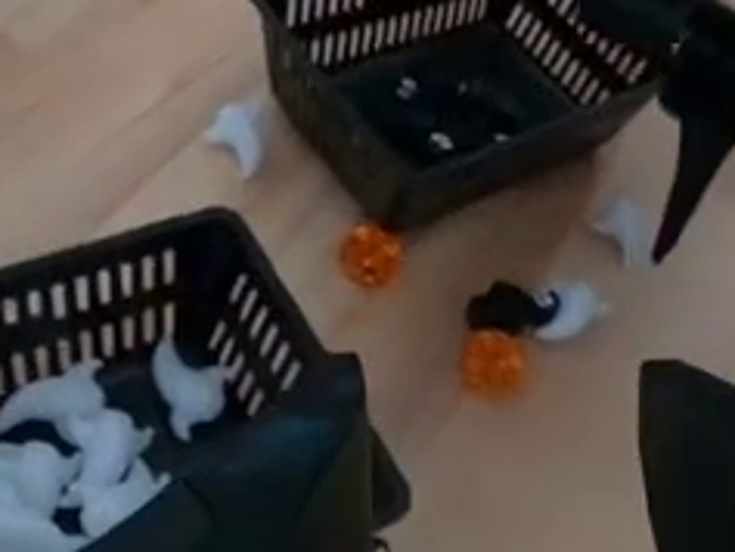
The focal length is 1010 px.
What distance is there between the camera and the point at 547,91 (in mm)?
463

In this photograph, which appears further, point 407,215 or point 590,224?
point 590,224

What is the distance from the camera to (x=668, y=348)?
39.2 centimetres

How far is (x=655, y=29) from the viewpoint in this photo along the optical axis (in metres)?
0.308

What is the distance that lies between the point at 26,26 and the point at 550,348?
250mm

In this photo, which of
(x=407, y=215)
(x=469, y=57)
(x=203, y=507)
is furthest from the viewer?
(x=469, y=57)

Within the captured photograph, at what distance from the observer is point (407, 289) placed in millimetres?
380

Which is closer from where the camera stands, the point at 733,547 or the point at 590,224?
the point at 733,547

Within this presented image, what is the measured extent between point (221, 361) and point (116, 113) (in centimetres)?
12.7

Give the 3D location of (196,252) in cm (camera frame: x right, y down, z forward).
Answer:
(-5.2, -0.7, 31.5)

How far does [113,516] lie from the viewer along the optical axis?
29.1cm

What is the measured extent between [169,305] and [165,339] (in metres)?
0.013

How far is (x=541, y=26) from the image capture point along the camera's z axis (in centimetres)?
46.4

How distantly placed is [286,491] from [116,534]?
12 mm

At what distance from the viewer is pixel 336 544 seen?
8.0cm

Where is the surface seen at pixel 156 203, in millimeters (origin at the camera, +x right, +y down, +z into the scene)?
(-78, -27, 379)

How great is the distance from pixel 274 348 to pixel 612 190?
0.656ft

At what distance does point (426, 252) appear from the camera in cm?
39.3

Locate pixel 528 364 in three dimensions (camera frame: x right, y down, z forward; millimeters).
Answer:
(60, 33, 371)

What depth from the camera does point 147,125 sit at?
40.2 cm

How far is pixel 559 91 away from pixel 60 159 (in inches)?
8.85

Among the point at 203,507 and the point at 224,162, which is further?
the point at 224,162

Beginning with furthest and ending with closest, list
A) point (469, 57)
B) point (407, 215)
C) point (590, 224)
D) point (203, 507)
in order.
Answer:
point (469, 57), point (590, 224), point (407, 215), point (203, 507)
